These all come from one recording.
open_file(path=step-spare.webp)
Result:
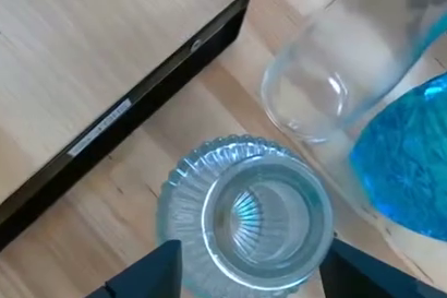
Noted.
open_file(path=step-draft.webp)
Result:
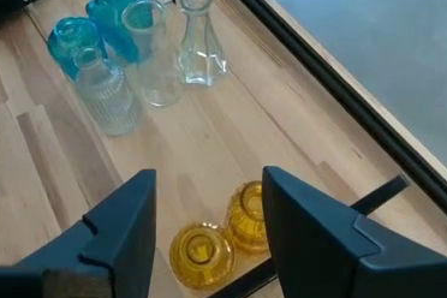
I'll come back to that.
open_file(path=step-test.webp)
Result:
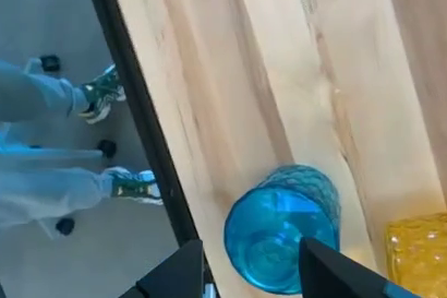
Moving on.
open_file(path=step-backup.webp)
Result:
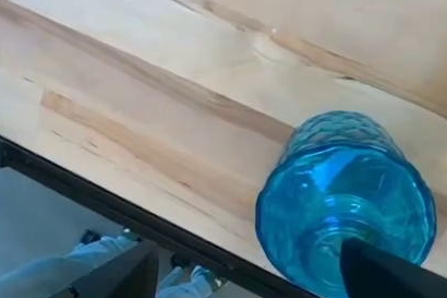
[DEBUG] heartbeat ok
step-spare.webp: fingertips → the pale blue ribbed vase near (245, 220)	12 millimetres
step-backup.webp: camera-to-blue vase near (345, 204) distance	113 millimetres
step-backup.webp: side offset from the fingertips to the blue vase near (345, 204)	right 30 millimetres
